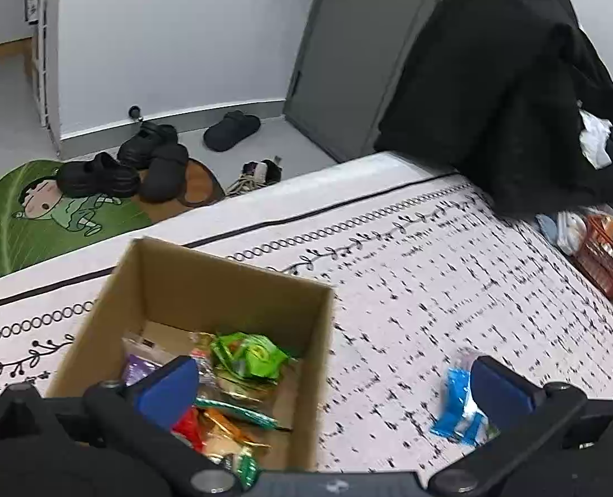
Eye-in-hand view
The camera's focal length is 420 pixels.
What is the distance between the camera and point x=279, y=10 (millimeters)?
1346mm
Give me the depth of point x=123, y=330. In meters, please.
0.294m
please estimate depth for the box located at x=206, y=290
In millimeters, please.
314mm
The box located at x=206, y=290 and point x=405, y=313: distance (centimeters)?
21.1cm
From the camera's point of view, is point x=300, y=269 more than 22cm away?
yes
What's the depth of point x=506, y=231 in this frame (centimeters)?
56.3cm
